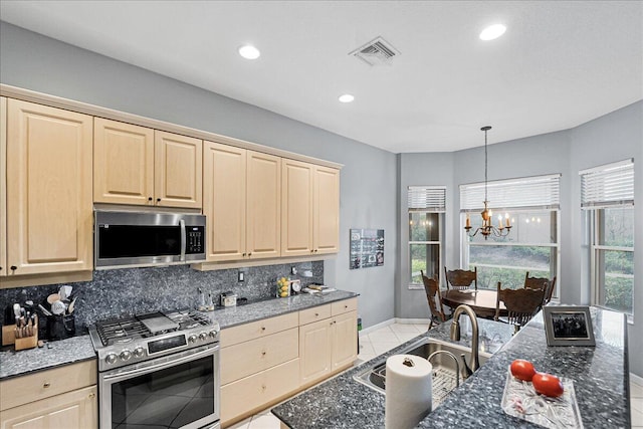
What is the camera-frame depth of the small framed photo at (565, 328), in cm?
154.6
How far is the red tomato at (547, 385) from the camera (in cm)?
101.3
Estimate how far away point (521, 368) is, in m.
1.108
